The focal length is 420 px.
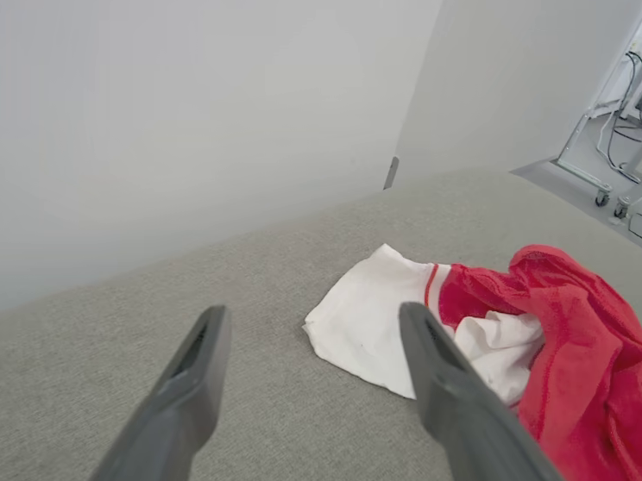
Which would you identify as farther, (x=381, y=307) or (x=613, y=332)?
(x=381, y=307)

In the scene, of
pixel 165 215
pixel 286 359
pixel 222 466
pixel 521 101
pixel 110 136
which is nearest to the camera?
pixel 222 466

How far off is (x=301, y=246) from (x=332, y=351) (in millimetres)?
138

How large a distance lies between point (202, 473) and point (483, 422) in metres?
0.232

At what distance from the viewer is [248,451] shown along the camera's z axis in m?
0.262

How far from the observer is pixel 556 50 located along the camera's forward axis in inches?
41.78

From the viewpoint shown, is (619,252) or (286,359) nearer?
(286,359)

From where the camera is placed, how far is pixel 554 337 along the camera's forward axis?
286 millimetres

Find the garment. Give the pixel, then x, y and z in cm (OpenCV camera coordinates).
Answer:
[588,360], at (16.9, 7.6, 26.6)

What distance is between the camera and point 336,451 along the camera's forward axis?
27.0 centimetres

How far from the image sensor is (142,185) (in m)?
0.483

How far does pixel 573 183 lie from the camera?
161.9 centimetres

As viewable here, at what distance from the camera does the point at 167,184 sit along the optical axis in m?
0.503

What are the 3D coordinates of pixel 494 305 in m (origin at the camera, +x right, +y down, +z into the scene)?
(0.136, 0.051, 0.332)

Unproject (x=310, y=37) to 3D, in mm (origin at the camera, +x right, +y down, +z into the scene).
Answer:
(-13, -245, 518)

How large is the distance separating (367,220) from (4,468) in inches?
14.99

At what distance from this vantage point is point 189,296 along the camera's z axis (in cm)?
36.5

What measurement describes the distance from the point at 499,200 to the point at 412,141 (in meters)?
0.326
